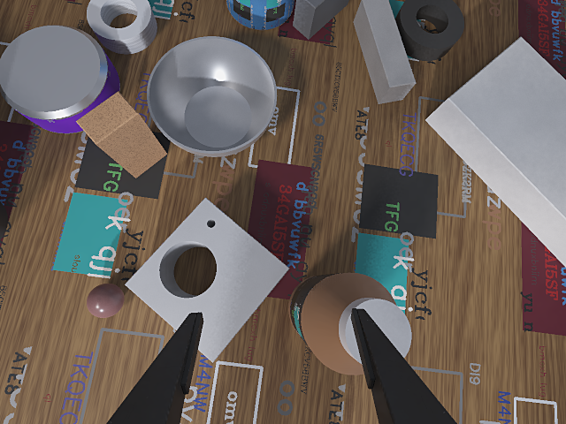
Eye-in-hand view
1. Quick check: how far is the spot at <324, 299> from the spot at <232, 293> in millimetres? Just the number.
82
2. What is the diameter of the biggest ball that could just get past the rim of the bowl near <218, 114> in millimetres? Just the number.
98
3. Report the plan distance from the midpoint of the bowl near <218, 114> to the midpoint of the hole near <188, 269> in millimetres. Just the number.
139
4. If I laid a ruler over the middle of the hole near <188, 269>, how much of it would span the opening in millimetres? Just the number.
40
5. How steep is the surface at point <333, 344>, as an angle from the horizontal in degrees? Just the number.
62
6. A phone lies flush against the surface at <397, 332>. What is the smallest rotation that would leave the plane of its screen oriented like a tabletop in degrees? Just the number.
0
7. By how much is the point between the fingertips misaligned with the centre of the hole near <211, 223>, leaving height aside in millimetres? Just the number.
64
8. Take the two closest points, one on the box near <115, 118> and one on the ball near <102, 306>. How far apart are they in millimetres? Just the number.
89
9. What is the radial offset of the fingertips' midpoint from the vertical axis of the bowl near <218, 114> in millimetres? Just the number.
162
